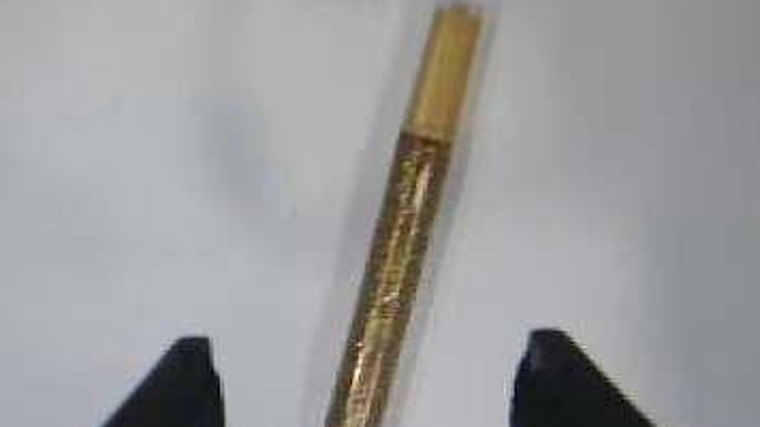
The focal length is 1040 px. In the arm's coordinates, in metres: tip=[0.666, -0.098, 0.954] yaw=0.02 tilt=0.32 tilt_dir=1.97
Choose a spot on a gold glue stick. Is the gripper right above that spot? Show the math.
Gold glue stick: pixel (402, 250)
Going straight down, the gripper lands at: (417, 172)
Gap right in the image ≈ -0.003 m
Gap up in the image ≈ -0.020 m
Image right, in the arm's axes = (cos(yaw), sin(yaw)) = (cos(0.02), sin(0.02)) = (1.000, 0.020)
Image up, in the arm's axes = (-sin(yaw), cos(yaw)) = (-0.020, 1.000)
Move = gap right × image right + gap up × image up = -0.003 × (1.000, 0.020) + (-0.020) × (-0.020, 1.000) = (-0.003, -0.020) m
Goal = tip + move = (0.666, -0.098) + (-0.003, -0.020) = (0.663, -0.118) m
Length of the move = √((-0.003)² + (-0.020)²) = 0.02022 m
Lined up (within 0.02 m)? 0.02022 ≥ 0.02, so no
